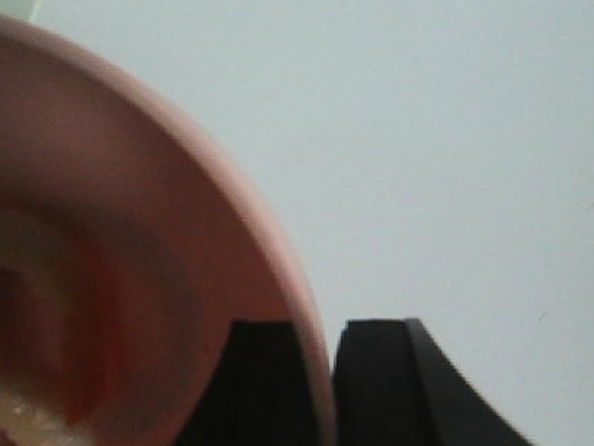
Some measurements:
the spot at pixel x=496, y=317 distance to camera = 44.4cm
straight-line distance the spot at pixel x=193, y=196 to the spot at pixel x=535, y=377 = 36.2cm
viewer distance to the spot at pixel x=193, y=196 = 14.6cm
the spot at pixel x=36, y=230 observed depth = 15.6cm
direct distance the spot at pixel x=36, y=230–the spot at pixel x=496, y=317 = 34.5cm
spatial distance the spot at pixel x=332, y=99 to the spot at pixel x=545, y=249 = 17.7cm
distance from camera to the spot at pixel x=535, y=377 = 44.8cm
range to the spot at pixel x=527, y=419 = 43.9cm
